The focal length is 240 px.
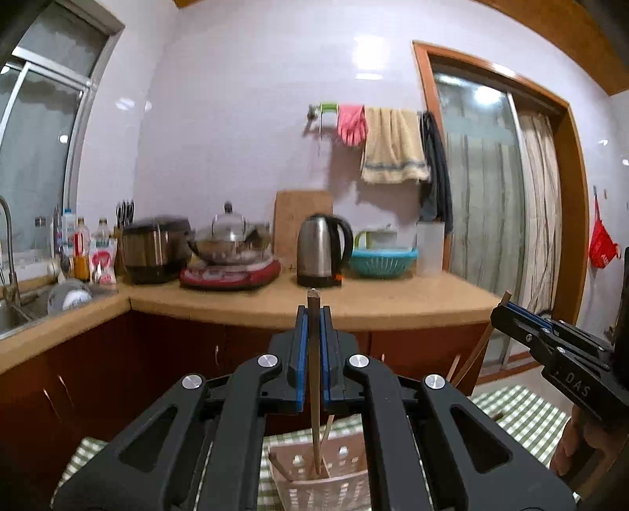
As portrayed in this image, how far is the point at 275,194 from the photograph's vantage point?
109.7 cm

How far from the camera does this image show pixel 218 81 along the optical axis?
3.421ft

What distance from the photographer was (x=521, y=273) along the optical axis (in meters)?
1.166

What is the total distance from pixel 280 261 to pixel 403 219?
59.3 centimetres

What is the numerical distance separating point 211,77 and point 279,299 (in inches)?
52.03

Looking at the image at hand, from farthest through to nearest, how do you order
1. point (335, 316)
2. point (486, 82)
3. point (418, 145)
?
point (486, 82) → point (418, 145) → point (335, 316)

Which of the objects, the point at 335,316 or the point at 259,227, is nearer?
the point at 335,316

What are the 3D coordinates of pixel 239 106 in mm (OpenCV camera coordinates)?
(-390, -779, 1054)

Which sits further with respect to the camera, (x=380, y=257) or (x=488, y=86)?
(x=488, y=86)

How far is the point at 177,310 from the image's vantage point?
0.575 metres

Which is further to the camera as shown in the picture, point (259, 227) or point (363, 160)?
point (363, 160)

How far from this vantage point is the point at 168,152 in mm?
1112

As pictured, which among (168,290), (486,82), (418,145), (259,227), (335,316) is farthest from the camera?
(486,82)

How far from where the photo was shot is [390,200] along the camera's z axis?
1058 mm

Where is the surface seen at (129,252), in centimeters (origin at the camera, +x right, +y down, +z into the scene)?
(-65.6, -0.9, 68.1)

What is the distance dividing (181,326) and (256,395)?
0.660 m

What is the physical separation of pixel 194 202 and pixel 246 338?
861 millimetres

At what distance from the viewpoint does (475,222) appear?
1281 mm

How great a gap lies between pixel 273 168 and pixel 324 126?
31.6 centimetres

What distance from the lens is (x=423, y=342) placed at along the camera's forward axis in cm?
54.2

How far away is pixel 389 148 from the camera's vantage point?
3.091ft

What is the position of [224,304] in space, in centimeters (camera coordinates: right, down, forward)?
(-23.5, 12.9, 59.5)

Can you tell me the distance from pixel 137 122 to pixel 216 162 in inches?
29.37
